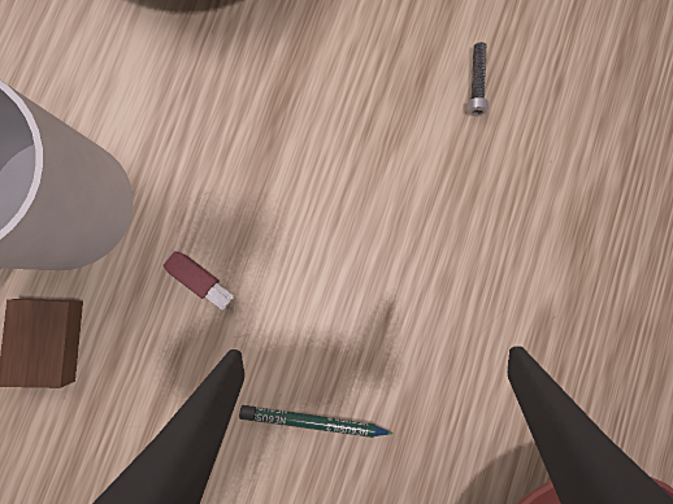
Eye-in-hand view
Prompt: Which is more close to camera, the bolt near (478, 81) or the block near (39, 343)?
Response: block

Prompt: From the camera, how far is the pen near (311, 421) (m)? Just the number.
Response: 0.297

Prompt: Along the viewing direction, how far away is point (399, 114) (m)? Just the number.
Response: 0.325

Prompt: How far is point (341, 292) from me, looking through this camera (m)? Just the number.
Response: 0.313

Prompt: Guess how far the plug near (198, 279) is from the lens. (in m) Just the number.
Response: 0.292

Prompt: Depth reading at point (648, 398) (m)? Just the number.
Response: 0.326

